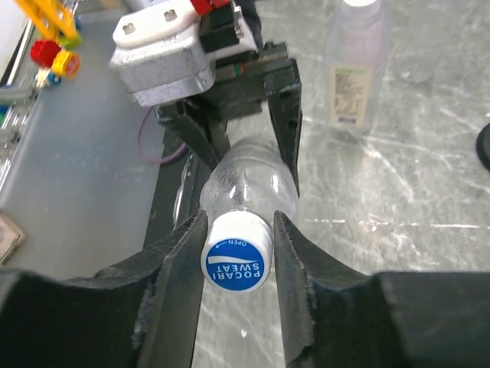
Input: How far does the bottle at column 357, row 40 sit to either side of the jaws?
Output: Right: 12.5 cm
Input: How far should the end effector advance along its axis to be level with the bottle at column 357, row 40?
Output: 26.1 cm
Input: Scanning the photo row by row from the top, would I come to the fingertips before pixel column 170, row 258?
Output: Yes
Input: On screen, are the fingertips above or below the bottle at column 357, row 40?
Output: Below
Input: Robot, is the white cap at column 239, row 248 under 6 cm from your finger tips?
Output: Yes
